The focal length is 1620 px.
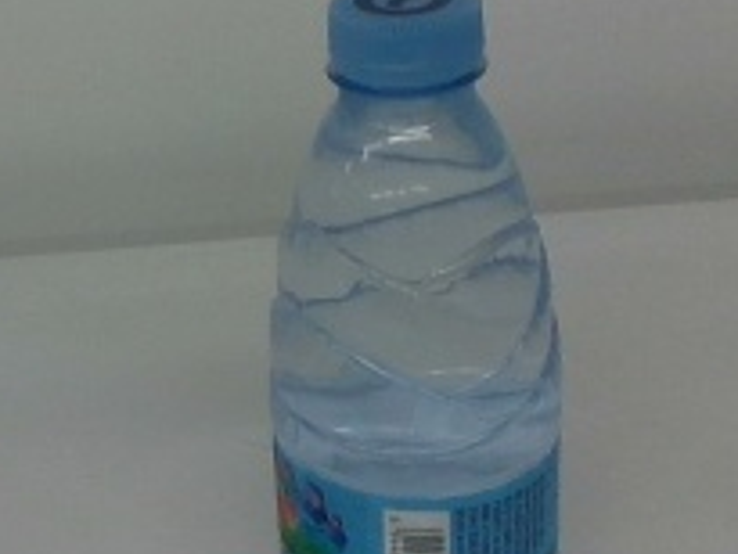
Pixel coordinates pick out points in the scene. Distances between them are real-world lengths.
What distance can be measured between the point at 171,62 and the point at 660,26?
0.19 meters

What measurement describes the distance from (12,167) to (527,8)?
0.21 m

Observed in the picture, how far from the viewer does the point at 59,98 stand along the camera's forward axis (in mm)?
626

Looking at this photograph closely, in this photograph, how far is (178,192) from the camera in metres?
0.65

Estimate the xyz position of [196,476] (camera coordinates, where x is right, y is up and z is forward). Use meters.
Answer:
(-0.049, -0.057, 0.468)

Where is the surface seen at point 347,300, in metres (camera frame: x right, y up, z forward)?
(-0.004, -0.005, 0.337)

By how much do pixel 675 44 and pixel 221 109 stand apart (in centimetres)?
17.6

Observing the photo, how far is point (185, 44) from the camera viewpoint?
62.2cm

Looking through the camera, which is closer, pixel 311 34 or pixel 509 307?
pixel 509 307

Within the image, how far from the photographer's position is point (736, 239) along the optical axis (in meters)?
0.59

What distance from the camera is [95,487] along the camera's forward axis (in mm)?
464

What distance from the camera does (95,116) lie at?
63.1 centimetres

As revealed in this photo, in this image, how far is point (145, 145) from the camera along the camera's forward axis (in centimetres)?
64.0

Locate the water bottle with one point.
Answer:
(419, 361)

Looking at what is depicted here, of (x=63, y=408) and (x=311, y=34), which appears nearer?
(x=63, y=408)

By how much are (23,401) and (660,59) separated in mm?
292

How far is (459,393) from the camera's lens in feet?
1.12

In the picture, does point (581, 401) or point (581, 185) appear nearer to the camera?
point (581, 401)
